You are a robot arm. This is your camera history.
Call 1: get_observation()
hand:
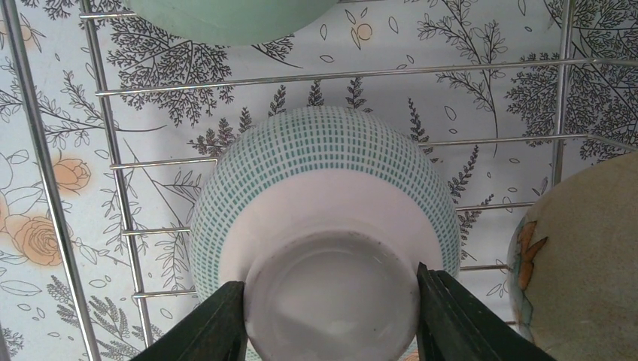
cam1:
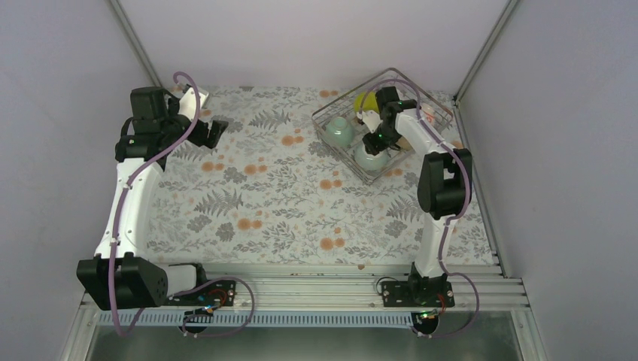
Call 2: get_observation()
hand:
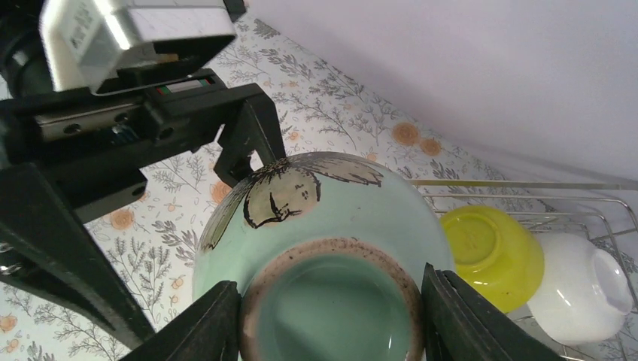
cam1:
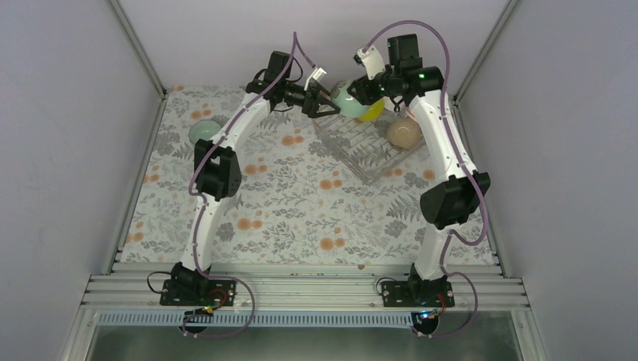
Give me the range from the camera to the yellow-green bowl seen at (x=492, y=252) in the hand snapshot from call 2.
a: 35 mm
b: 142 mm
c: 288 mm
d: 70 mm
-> c
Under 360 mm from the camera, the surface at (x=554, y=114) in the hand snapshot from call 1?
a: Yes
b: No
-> a
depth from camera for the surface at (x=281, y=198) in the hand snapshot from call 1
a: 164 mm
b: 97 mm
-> b
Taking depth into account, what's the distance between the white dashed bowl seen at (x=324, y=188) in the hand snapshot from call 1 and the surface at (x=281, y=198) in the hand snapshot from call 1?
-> 14 mm
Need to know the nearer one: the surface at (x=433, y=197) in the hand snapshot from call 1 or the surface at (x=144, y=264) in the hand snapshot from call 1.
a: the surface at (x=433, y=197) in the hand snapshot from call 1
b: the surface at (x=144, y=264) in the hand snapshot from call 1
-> a
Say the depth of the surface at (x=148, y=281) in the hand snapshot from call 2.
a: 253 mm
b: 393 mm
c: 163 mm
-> b
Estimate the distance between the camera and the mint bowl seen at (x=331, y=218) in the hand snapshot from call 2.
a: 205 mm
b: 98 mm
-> b
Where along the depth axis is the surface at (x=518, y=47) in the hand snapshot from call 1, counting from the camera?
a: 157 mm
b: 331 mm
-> a
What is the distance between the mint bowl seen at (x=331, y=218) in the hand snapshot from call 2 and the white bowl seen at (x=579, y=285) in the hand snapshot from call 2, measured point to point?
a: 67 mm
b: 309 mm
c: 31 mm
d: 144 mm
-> b
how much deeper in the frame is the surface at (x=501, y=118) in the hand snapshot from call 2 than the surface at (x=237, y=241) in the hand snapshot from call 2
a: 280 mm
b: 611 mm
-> a
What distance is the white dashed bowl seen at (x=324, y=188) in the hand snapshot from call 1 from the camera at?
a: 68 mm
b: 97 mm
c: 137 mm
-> b
